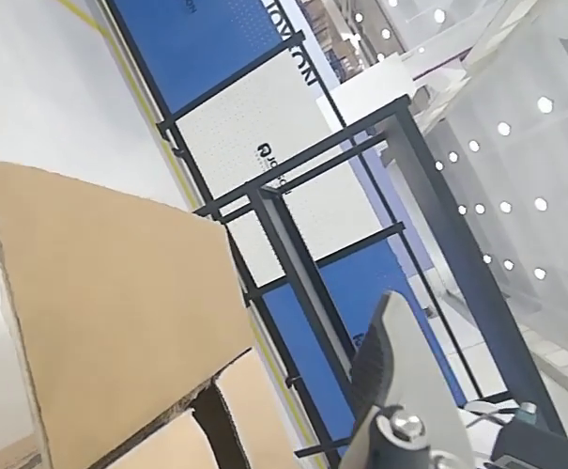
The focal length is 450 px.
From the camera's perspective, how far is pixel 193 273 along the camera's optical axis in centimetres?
30.9

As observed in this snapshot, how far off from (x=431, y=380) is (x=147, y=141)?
300.7cm

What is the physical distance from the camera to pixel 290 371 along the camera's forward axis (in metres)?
3.20

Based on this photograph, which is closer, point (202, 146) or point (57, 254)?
point (57, 254)

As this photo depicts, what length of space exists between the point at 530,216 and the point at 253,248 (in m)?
4.25

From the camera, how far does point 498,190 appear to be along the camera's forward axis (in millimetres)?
6323

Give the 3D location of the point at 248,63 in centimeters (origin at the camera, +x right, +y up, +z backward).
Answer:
(-24.2, 115.2, -317.7)

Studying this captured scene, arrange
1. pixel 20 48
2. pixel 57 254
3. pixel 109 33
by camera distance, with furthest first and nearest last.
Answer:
pixel 109 33, pixel 20 48, pixel 57 254

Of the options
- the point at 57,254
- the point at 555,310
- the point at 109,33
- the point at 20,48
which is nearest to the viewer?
the point at 57,254

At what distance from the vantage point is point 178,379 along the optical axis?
23.7cm

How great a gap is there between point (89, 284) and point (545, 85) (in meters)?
6.20

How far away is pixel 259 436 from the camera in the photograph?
1.083 ft

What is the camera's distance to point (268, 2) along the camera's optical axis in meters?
3.17

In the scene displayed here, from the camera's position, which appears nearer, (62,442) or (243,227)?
(62,442)

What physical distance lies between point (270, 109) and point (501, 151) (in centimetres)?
402.4

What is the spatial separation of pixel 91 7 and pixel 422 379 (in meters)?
3.60

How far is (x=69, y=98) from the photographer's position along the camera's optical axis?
2107 mm

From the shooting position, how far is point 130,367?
0.19 meters

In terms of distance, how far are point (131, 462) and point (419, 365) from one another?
128 millimetres

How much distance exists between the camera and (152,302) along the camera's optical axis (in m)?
0.23

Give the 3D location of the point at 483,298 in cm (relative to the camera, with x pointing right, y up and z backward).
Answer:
(41.4, -13.8, -106.6)

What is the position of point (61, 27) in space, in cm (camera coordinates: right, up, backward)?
(-122.0, 118.0, -239.3)

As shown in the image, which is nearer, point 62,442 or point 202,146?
point 62,442
